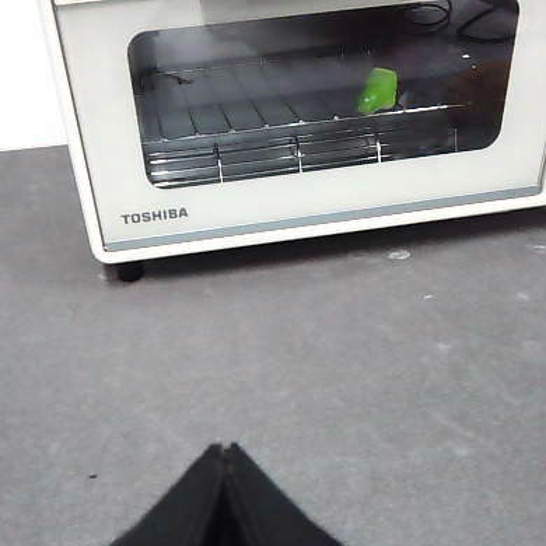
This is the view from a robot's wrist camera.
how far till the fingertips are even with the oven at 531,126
312 millimetres.
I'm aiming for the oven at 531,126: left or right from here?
Right.
